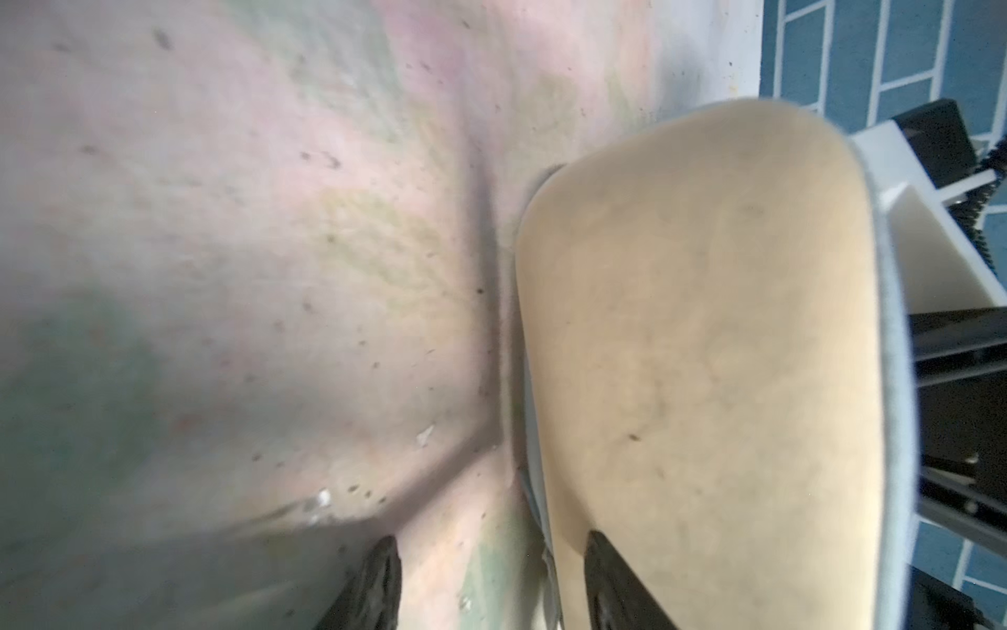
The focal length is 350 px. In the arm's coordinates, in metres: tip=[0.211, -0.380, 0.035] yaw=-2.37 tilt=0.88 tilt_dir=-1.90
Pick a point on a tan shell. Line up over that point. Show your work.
Tan shell: at (698, 355)
Spot straight below the gripper: (449, 510)
Error right in the image ≈ 0.023 m
Error up in the image ≈ 0.048 m
Image right, in the arm's axes = (cos(yaw), sin(yaw)) = (cos(-2.37), sin(-2.37)) = (-0.717, -0.697)
Image up, in the arm's axes = (-sin(yaw), cos(yaw)) = (0.697, -0.717)
Move = error right · image right + error up · image up = 0.023 · (-0.717, -0.697) + 0.048 · (0.697, -0.717) = (0.017, -0.050) m
Goal = tip + move = (0.211, -0.380) + (0.017, -0.050) = (0.228, -0.430) m
Length of the move = √(0.017² + (-0.050)²) = 0.053 m
Already lined up (within 0.02 m)? 0.053 ≥ 0.02, so no
